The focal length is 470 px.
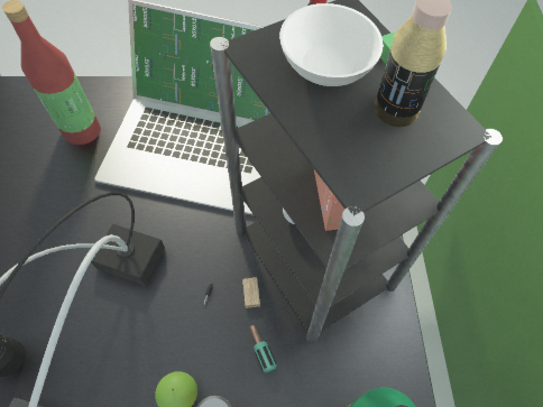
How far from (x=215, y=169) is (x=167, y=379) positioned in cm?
42.6

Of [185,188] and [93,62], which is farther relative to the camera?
[93,62]

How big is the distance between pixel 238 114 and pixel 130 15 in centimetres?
28.1

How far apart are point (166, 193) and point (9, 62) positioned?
1.530 meters

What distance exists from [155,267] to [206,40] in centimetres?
46.2

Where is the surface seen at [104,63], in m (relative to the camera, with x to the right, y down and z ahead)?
(-0.696, -0.589, 2.094)

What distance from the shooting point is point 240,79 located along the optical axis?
1000 mm

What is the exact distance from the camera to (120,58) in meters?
2.109

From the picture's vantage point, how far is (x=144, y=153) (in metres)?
1.004

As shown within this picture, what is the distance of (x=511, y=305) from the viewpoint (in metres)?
1.056

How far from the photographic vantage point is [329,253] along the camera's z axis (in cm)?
56.9

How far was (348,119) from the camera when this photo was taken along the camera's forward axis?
1.572 feet

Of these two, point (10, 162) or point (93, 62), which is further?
point (93, 62)

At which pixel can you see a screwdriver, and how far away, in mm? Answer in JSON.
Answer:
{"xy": [263, 352], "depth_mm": 787}

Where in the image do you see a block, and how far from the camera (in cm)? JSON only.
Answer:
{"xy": [251, 293], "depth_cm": 84.9}

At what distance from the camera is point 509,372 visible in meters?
1.065

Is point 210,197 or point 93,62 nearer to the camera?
point 210,197

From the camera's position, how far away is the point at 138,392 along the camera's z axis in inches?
30.71

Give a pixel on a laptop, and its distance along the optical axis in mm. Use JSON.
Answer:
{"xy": [178, 110], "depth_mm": 1061}

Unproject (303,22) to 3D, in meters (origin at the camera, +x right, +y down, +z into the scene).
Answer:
(0.036, -0.194, 0.512)
